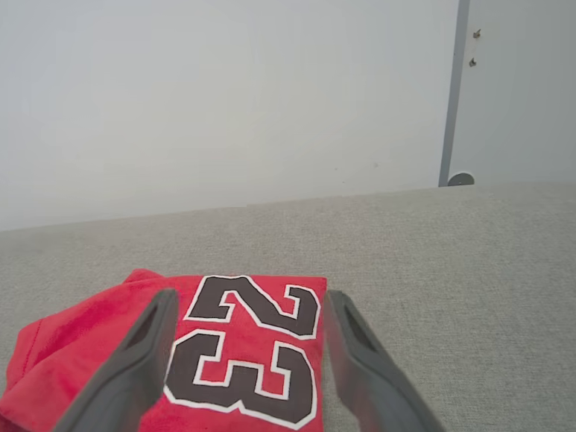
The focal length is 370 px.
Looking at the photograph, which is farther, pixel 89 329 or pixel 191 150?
pixel 191 150

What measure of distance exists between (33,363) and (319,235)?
0.858 feet

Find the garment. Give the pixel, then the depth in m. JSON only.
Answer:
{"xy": [240, 372], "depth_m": 0.194}

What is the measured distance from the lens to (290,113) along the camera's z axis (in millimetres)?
598

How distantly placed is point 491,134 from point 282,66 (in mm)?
338

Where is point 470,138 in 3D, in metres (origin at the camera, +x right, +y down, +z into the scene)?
(0.282, -0.120, 0.611)

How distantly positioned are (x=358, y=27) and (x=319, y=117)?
0.434 ft

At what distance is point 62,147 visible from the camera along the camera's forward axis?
63.5 cm

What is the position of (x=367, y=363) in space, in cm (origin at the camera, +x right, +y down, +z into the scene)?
(1.7, 3.2, 8.0)

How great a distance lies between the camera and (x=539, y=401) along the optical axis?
21.7 cm

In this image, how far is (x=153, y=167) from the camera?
65.2 cm

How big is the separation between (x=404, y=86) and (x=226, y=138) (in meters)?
0.28

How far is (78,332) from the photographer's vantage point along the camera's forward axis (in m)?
0.24

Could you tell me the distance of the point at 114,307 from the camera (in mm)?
247

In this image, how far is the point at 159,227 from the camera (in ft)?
1.43

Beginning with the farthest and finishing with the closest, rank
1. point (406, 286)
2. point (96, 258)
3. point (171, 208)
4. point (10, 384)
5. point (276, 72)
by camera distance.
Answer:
point (171, 208), point (276, 72), point (96, 258), point (406, 286), point (10, 384)

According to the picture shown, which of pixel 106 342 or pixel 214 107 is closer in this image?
pixel 106 342

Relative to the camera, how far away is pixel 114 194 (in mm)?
682
